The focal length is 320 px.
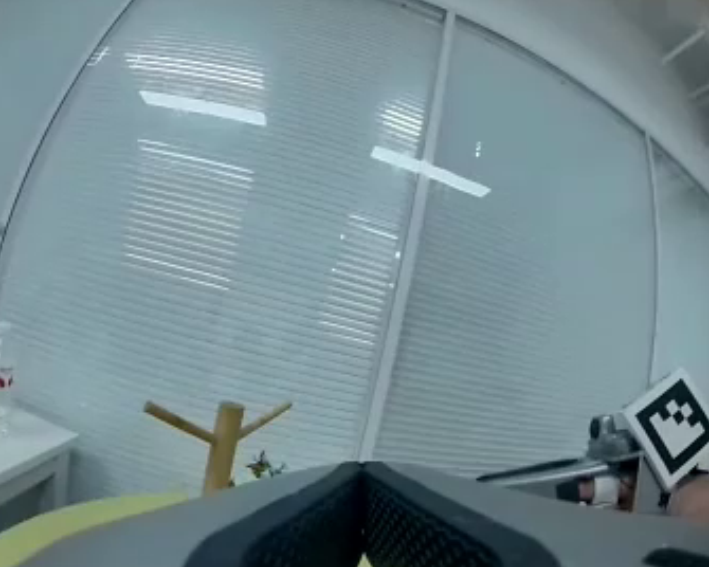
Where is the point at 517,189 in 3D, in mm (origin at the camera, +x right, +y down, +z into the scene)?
(516, -306, 939)

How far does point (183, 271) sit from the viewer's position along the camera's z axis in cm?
71.7

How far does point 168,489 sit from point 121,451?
150mm

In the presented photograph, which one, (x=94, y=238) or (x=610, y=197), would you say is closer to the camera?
(x=94, y=238)

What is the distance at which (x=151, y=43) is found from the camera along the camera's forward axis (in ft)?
2.541

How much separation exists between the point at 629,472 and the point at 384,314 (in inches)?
25.70

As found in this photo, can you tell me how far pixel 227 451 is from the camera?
22.4 centimetres

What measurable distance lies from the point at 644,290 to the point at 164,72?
183.3 cm

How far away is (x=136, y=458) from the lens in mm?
628

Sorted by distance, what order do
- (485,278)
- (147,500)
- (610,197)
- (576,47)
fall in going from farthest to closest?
(576,47)
(610,197)
(485,278)
(147,500)

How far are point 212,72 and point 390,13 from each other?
660 millimetres

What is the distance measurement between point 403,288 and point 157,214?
64.7 cm

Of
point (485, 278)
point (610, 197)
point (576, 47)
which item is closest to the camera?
point (485, 278)

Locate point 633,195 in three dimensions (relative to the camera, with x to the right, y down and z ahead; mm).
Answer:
(1169, -392, 1075)

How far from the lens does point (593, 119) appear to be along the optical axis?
3.579 feet

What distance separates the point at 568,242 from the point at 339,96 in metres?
0.859

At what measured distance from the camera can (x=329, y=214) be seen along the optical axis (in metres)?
0.808

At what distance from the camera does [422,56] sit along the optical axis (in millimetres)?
955

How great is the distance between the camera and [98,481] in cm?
59.4

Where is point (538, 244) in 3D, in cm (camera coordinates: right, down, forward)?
(57.8, -13.0, 92.5)

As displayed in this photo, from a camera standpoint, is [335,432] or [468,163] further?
[468,163]

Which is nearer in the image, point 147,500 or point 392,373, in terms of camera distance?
point 147,500

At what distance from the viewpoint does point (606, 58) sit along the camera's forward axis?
1207 mm
